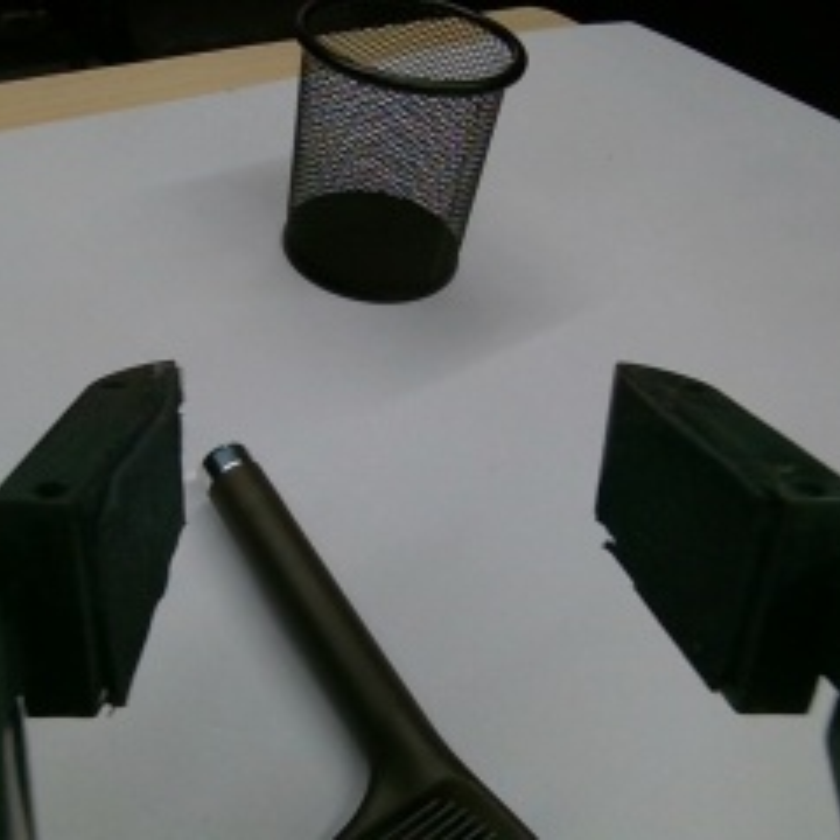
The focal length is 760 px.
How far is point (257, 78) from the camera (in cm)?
51.2
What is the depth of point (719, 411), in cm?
9.0
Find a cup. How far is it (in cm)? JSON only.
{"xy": [425, 57], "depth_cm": 32.4}
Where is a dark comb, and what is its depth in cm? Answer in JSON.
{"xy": [425, 803], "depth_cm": 18.2}
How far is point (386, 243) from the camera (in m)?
0.310
